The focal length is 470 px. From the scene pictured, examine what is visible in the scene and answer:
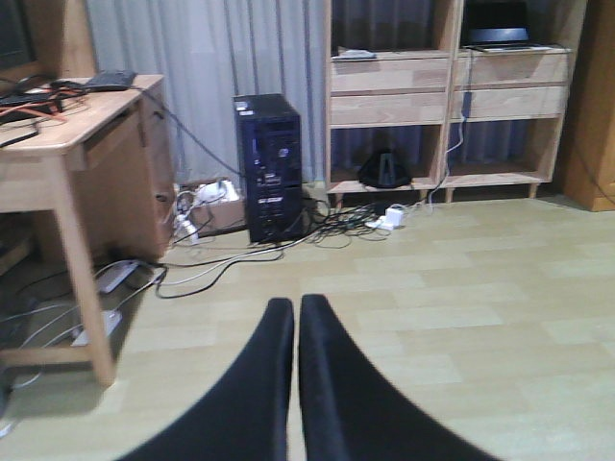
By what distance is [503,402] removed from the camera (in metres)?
1.30

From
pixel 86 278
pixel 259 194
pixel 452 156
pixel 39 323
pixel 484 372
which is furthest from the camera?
pixel 452 156

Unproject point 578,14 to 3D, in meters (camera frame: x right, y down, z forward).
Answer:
(1.302, -0.899, 2.190)

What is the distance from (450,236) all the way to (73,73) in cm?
186.2

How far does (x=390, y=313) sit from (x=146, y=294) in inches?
36.33

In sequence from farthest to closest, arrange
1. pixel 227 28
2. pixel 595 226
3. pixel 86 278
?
pixel 227 28 > pixel 595 226 > pixel 86 278

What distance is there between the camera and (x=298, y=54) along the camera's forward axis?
2.56 m

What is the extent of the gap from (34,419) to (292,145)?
130.8cm

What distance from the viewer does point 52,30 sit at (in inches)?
82.01

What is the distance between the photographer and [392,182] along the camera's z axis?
95.63 inches

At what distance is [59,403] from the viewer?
1351 millimetres

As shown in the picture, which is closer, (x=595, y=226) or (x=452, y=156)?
(x=595, y=226)

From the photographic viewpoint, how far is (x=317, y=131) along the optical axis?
272.6 cm

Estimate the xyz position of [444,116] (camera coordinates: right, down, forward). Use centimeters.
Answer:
(73.0, -45.9, 232.6)

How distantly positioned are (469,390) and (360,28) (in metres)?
1.86

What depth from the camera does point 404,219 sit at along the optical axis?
2385 mm

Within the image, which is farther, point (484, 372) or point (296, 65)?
point (296, 65)

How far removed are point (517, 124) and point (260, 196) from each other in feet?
5.33

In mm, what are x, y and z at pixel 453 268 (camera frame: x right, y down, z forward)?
(646, 236, 1947)

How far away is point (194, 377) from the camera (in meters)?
1.43

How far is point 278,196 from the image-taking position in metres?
2.11

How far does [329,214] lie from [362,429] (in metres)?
2.39

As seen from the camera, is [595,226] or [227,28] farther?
[227,28]
